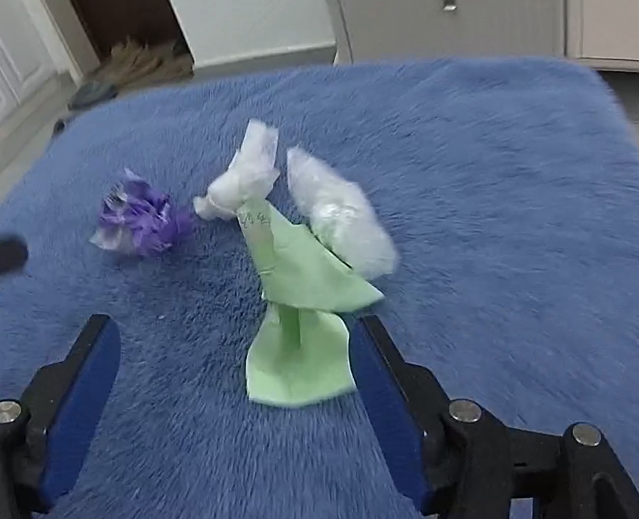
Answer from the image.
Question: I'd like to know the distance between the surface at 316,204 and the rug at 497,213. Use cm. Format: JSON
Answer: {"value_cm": 10.7}

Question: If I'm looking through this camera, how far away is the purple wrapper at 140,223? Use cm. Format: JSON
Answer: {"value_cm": 26.3}

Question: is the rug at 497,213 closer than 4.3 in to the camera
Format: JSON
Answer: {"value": false}

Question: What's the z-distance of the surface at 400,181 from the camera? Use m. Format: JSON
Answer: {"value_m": 0.283}

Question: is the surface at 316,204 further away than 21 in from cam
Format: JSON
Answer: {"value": false}

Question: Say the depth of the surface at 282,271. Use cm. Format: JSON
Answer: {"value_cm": 19.2}

